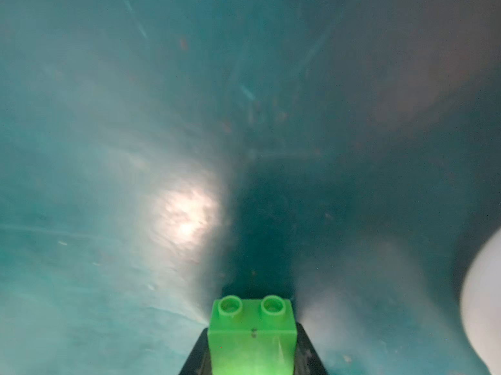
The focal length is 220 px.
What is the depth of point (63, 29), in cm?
6.5
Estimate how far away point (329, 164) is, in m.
0.07
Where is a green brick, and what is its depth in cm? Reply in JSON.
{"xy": [251, 330], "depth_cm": 7.7}
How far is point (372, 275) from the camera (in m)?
0.09
